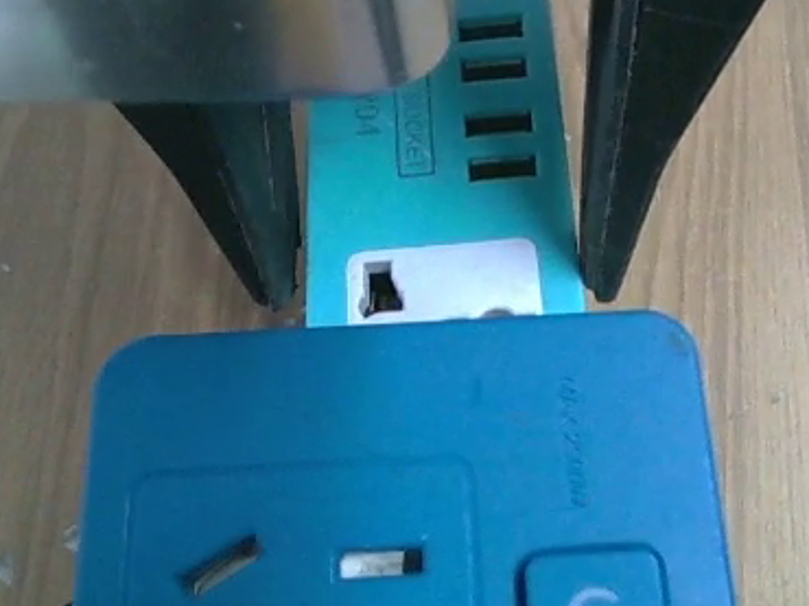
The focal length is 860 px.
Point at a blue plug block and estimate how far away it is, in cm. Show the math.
Pixel: (405, 591)
Edges: (79, 580), (729, 580)
Apparent span = 729 - 79 = 650 px
True span ≈ 5.6 cm
Distance from the camera = focal length × true span / apparent span = 860 × 5.6 / 650 = 7.4 cm
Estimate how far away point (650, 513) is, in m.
0.08
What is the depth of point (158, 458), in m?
0.08
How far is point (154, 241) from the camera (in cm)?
18.9
